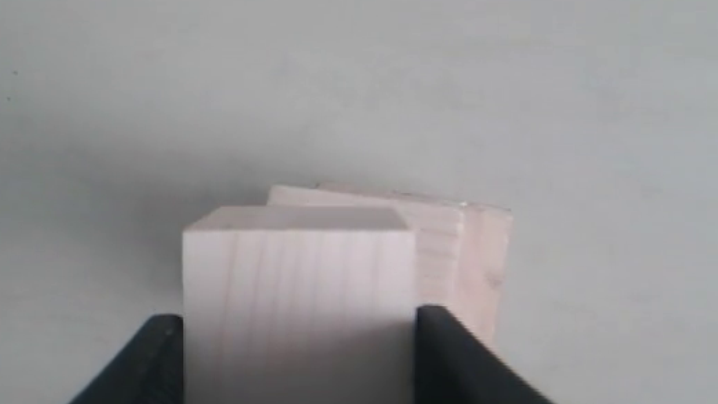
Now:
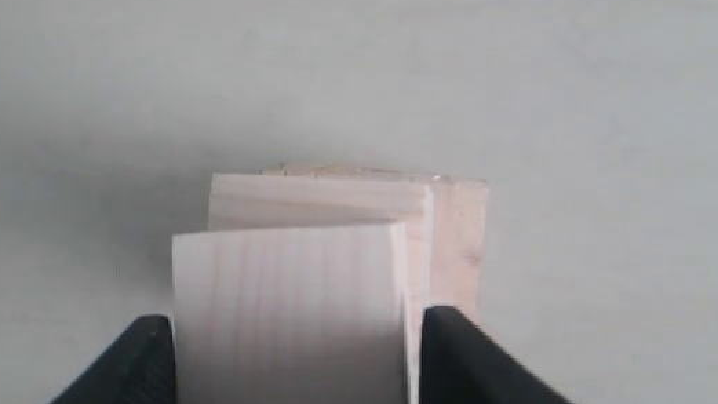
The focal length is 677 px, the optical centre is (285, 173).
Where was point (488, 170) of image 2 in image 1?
[511, 199]
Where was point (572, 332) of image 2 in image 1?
[587, 359]
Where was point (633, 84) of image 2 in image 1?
[653, 124]
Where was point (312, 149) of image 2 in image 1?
[343, 172]
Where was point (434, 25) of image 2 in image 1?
[465, 60]
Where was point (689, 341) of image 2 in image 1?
[700, 372]
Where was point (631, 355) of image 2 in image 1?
[643, 383]
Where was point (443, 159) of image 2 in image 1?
[468, 187]
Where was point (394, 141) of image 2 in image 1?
[422, 167]
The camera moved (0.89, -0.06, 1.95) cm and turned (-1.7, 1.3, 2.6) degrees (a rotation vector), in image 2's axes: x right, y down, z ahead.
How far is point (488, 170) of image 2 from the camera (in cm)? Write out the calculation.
Match in image 1: (511, 199)
Lens distortion: small
With the camera's turn undone = (511, 199) rotated by (1.7, -1.3, -2.6) degrees = (494, 169)
Disparity in x = 494 - 488 = 6 px, too small to triangulate
Depth ≈ 32.5 cm
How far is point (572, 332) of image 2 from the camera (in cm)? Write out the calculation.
Match in image 1: (587, 359)
Lens distortion: small
With the camera's turn undone = (587, 359) rotated by (1.7, -1.3, -2.6) degrees = (574, 323)
Disparity in y = 323 - 332 = -9 px, too small to triangulate
Depth ≈ 31.5 cm
